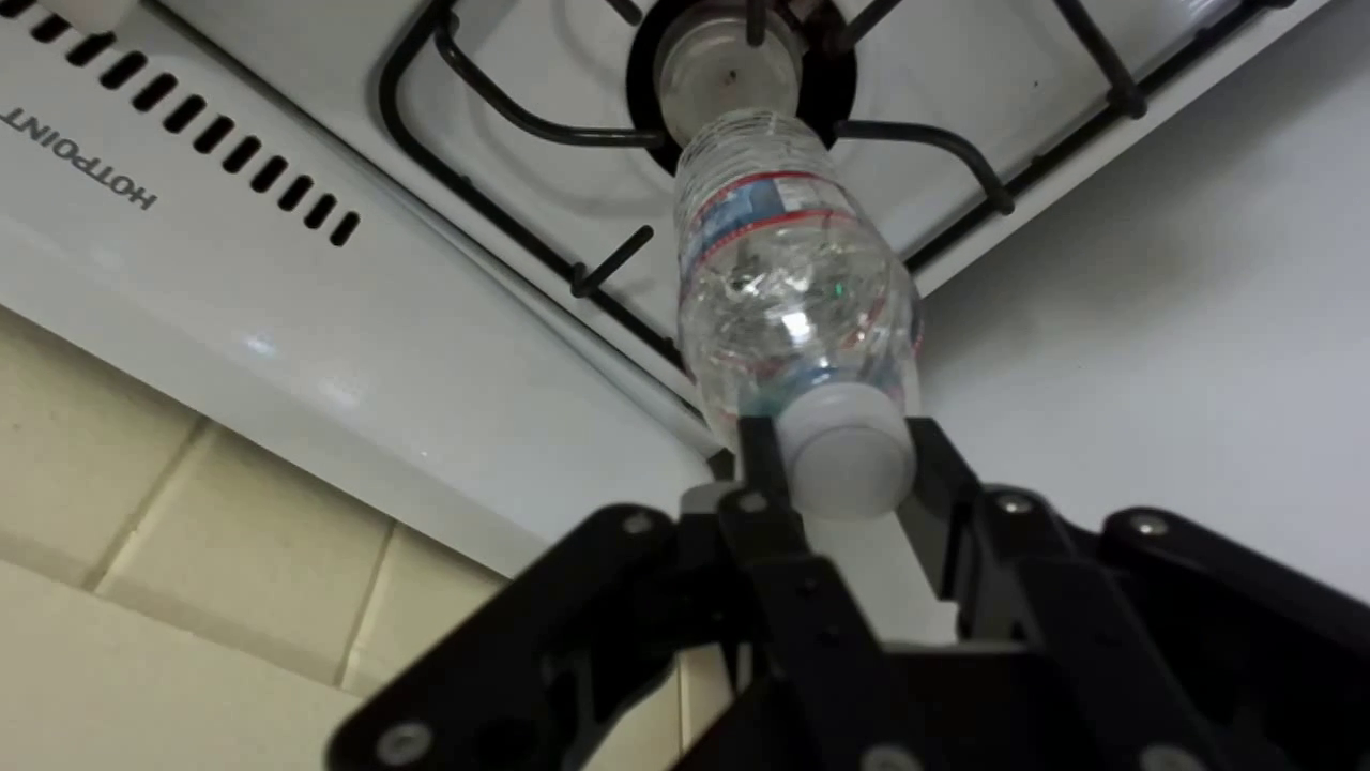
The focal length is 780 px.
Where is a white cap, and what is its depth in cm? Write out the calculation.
Location: (839, 426)
Edge pixels: (831, 384), (862, 517)
Span in pixels = sqrt((862 - 831)^2 + (517 - 384)^2) = 137 px
True span: about 2.7 cm
Depth = focal length * true span / span in pixels = 780 * 2.7 / 137 = 15.4 cm
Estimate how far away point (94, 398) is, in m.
0.280
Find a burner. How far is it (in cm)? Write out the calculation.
Location: (701, 76)
Edge pixels: (627, 87), (854, 87)
Span in pixels = 854 - 627 = 227 px
True span: about 10.0 cm
Depth = focal length * true span / span in pixels = 780 * 10.0 / 227 = 34.4 cm
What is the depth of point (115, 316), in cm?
26.6
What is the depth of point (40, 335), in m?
0.279
